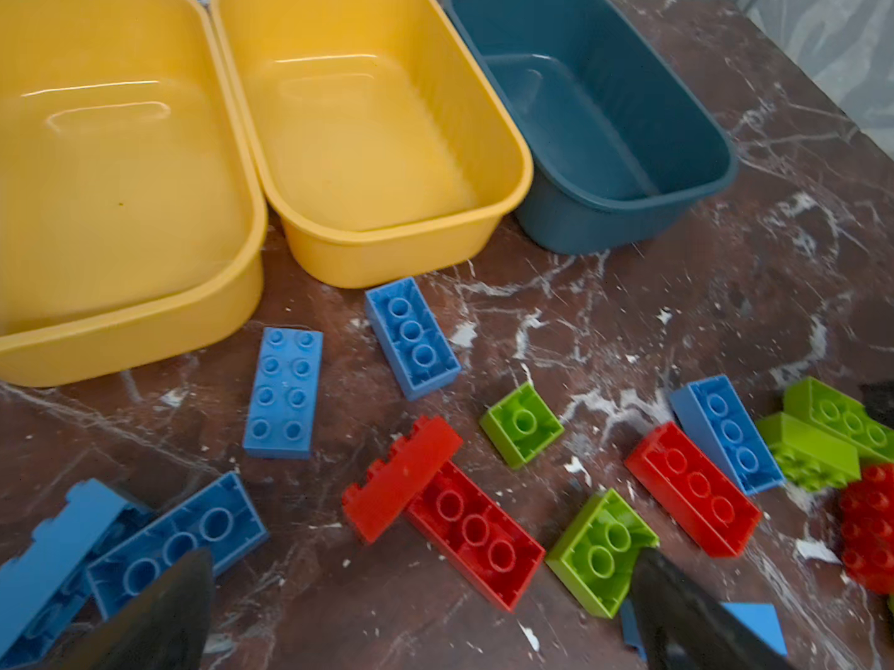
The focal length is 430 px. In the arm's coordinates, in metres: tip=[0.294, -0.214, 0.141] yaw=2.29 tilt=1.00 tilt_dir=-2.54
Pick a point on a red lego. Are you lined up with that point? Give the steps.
Red lego: pixel (672, 468)
Spot straight below the gripper: (370, 588)
Error right in the image ≈ 0.171 m
Error up in the image ≈ 0.056 m
Image right, in the arm's axes = (cos(yaw), sin(yaw)) = (cos(2.29), sin(2.29)) = (-0.659, 0.752)
Image up, in the arm's axes = (-sin(yaw), cos(yaw)) = (-0.752, -0.659)
Move = error right × image right + error up × image up = 0.171 × (-0.659, 0.752) + 0.056 × (-0.752, -0.659) = (-0.155, 0.092) m
Goal = tip + move = (0.294, -0.214) + (-0.155, 0.092) = (0.139, -0.122) m
Length of the move = √((-0.155)² + 0.092²) = 0.180 m
Lined up (within 0.02 m)? 0.180 ≥ 0.02, so no
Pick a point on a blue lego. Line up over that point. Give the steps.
Blue lego: pixel (9, 628)
Spot straight below the gripper: (370, 588)
Error right in the image ≈ -0.135 m
Error up in the image ≈ -0.011 m
Image right, in the arm's axes = (cos(yaw), sin(yaw)) = (cos(2.29), sin(2.29)) = (-0.659, 0.752)
Image up, in the arm's axes = (-sin(yaw), cos(yaw)) = (-0.752, -0.659)
Move = error right × image right + error up × image up = -0.135 × (-0.659, 0.752) + (-0.011) × (-0.752, -0.659) = (0.097, -0.094) m
Goal = tip + move = (0.294, -0.214) + (0.097, -0.094) = (0.391, -0.308) m
Length of the move = √(0.097² + (-0.094)²) = 0.135 m
Lined up to begin with (within 0.02 m)? 0.135 ≥ 0.02, so no
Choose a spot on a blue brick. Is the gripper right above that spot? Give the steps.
Blue brick: pixel (215, 520)
Spot straight below the gripper: (370, 588)
Error right in the image ≈ -0.074 m
Error up in the image ≈ 0.026 m
Image right, in the arm's axes = (cos(yaw), sin(yaw)) = (cos(2.29), sin(2.29)) = (-0.659, 0.752)
Image up, in the arm's axes = (-sin(yaw), cos(yaw)) = (-0.752, -0.659)
Move = error right × image right + error up × image up = -0.074 × (-0.659, 0.752) + 0.026 × (-0.752, -0.659) = (0.029, -0.073) m
Goal = tip + move = (0.294, -0.214) + (0.029, -0.073) = (0.323, -0.287) m
Length of the move = √(0.029² + (-0.073)²) = 0.079 m
Lined up (within 0.02 m)? 0.079 ≥ 0.02, so no
